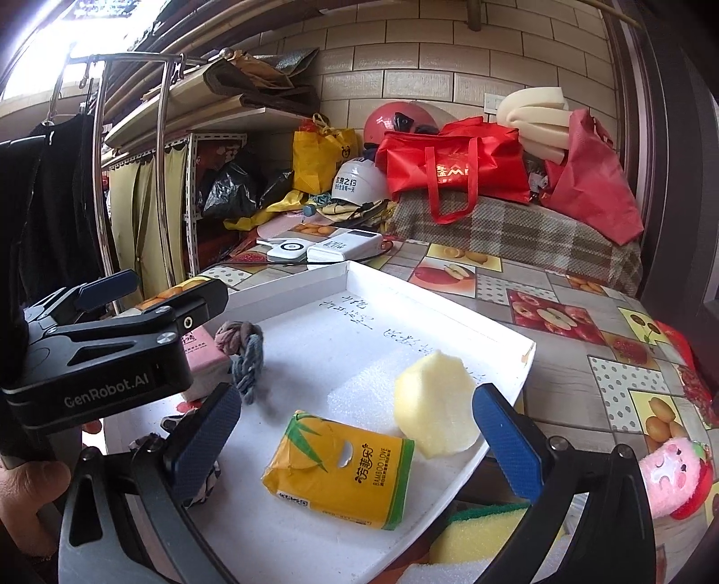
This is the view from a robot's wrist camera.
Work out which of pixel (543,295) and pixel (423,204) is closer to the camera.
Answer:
pixel (543,295)
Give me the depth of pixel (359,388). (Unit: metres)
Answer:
0.214
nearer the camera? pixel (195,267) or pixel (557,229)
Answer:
pixel (557,229)
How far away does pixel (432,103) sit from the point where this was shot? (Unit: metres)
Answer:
0.804
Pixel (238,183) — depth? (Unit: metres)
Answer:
0.865
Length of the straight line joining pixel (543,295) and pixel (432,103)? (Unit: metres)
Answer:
0.835
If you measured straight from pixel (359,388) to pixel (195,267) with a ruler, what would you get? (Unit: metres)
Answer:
1.010
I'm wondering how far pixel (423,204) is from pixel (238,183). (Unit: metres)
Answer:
0.650
